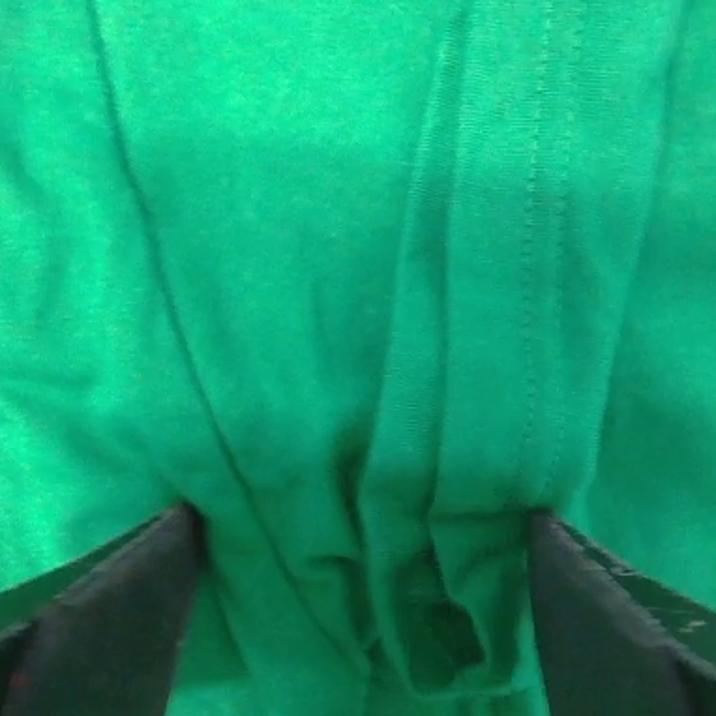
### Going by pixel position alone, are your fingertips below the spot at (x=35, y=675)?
No.

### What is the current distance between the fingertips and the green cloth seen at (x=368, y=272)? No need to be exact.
Around 51 millimetres.

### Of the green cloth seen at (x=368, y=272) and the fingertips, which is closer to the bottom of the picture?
The fingertips.

